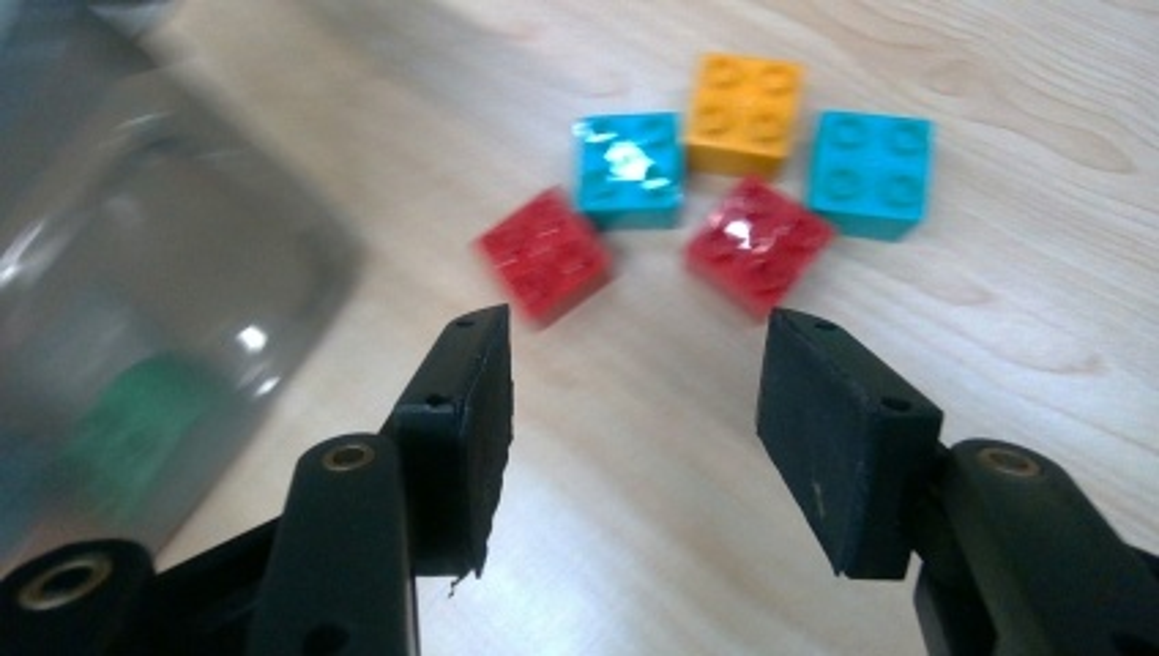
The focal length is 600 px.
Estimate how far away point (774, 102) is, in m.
0.179
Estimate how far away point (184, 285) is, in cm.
21.8
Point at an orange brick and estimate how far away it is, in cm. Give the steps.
Pixel: (744, 116)
Opposite edges: (735, 173), (750, 59)
Apparent size = √((750 - 735)² + (173 - 59)²) = 115 px
True size ≈ 3.4 cm
Depth = focal length × true size / apparent size = 600 × 3.4 / 115 = 17.7 cm
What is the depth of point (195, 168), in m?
0.228
